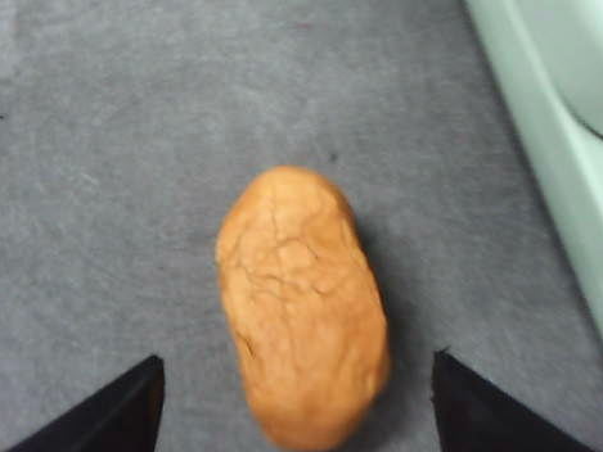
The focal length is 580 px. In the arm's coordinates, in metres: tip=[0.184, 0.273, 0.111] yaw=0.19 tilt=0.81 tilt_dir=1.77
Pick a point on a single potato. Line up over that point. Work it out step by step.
Single potato: pixel (302, 303)
Spot straight below the gripper: (298, 406)
Error right in the image ≈ 0.001 m
Error up in the image ≈ 0.029 m
Image right, in the arm's axes = (cos(yaw), sin(yaw)) = (cos(0.19), sin(0.19)) = (0.982, 0.189)
Image up, in the arm's axes = (-sin(yaw), cos(yaw)) = (-0.189, 0.982)
Move = error right × image right + error up × image up = 0.001 × (0.982, 0.189) + 0.029 × (-0.189, 0.982) = (-0.004, 0.029) m
Goal = tip + move = (0.184, 0.273) + (-0.004, 0.029) = (0.180, 0.302) m
Distance to move = √((-0.004)² + 0.029²) = 0.029 m
Lined up already (within 0.02 m)? 0.029 ≥ 0.02, so no
